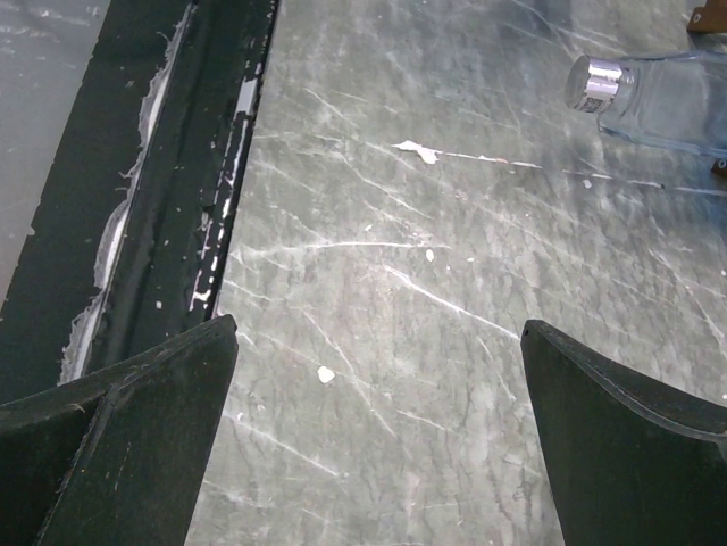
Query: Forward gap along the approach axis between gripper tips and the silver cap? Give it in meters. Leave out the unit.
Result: 0.209
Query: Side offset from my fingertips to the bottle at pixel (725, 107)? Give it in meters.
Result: 0.218 to the right
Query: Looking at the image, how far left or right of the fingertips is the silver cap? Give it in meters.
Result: 0.129 to the right
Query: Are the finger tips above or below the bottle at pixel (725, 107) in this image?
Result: below
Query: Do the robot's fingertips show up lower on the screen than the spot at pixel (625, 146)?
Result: yes
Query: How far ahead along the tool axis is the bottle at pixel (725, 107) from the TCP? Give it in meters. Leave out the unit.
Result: 0.202
